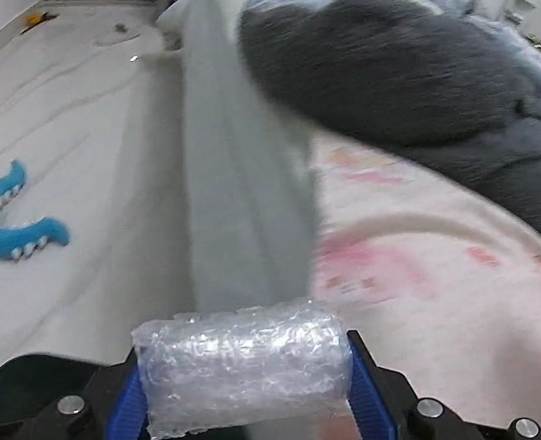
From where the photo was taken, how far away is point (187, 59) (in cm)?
76.8

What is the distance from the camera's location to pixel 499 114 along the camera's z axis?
0.23 metres

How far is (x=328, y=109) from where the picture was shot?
252mm

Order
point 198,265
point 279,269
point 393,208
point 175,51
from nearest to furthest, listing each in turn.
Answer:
1. point 393,208
2. point 279,269
3. point 198,265
4. point 175,51

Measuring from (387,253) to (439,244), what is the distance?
0.04 meters

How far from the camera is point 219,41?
519 millimetres

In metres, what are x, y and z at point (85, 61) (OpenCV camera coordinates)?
(-0.702, -0.627, 1.161)

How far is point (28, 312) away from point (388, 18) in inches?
25.51

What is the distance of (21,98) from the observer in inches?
35.95

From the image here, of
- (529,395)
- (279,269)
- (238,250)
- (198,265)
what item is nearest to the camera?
(529,395)

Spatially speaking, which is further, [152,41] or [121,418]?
[152,41]

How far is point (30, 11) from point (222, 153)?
6.193 feet

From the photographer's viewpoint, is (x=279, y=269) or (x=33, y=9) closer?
(x=279, y=269)

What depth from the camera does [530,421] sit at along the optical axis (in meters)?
0.06

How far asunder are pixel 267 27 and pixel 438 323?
0.25 m

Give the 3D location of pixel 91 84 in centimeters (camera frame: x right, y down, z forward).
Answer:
(-59.4, -46.7, 104.7)

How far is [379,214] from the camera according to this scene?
0.646 ft

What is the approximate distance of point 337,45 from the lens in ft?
0.71

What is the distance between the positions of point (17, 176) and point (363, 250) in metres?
0.78

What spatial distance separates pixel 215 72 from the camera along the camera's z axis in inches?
19.30

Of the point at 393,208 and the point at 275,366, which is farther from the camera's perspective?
the point at 393,208

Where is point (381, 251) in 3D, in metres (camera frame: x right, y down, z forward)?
(0.061, 0.017, 0.191)

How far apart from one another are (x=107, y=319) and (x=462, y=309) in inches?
21.68
